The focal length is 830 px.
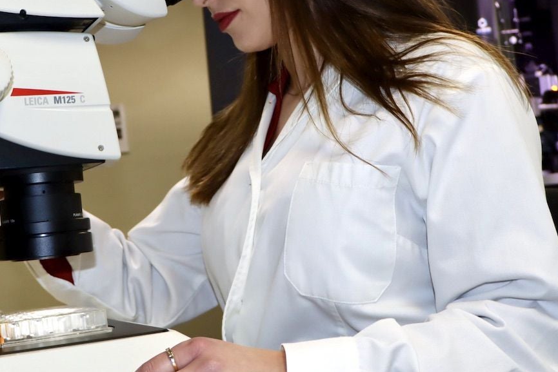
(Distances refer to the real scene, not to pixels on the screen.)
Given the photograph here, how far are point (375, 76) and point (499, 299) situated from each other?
1.00 ft

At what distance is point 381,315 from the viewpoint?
95cm

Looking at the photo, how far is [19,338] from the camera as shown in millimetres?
784

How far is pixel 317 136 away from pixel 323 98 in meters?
0.05

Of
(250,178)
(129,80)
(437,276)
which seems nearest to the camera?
(437,276)

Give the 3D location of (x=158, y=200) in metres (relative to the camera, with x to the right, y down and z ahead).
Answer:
(-0.54, 0.06, 3.68)

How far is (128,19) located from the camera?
0.82m

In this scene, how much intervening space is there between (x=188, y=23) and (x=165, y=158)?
639 millimetres

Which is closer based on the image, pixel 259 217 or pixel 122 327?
pixel 122 327

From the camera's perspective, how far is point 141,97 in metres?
3.66

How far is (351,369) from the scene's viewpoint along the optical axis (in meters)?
0.76

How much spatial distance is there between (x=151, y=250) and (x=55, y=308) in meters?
0.46

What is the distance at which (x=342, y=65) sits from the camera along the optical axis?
102 centimetres

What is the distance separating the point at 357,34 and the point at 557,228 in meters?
0.34

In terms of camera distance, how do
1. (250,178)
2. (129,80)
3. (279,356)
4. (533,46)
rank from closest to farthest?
(279,356) → (250,178) → (533,46) → (129,80)

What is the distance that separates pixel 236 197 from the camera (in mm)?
1137

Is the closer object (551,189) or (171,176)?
(551,189)

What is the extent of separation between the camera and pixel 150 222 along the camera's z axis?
1.35 meters

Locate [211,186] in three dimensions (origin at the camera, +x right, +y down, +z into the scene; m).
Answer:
(-0.10, 0.00, 1.25)

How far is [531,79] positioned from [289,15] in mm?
1492

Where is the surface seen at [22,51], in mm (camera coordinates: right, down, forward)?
(-231, -121, 735)

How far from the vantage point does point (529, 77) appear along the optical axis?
93.5 inches

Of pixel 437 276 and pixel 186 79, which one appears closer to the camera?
pixel 437 276
